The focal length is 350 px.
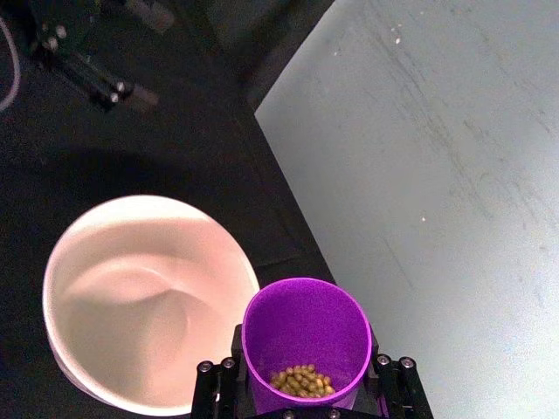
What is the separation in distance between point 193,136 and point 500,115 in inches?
19.75

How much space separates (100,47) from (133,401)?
1.297ft

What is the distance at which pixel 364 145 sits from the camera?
0.731m

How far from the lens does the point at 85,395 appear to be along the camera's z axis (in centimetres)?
21.7

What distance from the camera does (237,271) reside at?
0.850 feet

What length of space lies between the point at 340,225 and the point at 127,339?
593 mm

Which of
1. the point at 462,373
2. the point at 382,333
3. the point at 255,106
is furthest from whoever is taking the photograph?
the point at 255,106

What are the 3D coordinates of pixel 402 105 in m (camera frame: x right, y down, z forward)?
(0.243, -0.207, 0.675)

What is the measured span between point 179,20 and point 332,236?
522 mm

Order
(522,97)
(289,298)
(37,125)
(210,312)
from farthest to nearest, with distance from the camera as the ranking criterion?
(522,97), (37,125), (210,312), (289,298)

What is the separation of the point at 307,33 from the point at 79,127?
537 millimetres

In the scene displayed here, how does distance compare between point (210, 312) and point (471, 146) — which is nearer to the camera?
point (210, 312)

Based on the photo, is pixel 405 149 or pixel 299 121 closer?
pixel 405 149

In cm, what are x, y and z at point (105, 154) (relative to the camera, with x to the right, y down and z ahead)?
(-16.7, -5.4, 32.9)

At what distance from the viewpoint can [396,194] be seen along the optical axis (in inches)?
27.13

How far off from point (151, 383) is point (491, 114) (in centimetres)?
63.0

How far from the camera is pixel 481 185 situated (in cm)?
59.1

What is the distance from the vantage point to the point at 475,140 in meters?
0.595

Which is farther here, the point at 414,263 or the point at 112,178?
the point at 414,263

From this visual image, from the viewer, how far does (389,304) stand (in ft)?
2.323

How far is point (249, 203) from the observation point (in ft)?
1.371

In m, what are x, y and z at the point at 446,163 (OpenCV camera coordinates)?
(0.307, -0.085, 0.626)

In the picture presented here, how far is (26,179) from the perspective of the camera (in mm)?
269
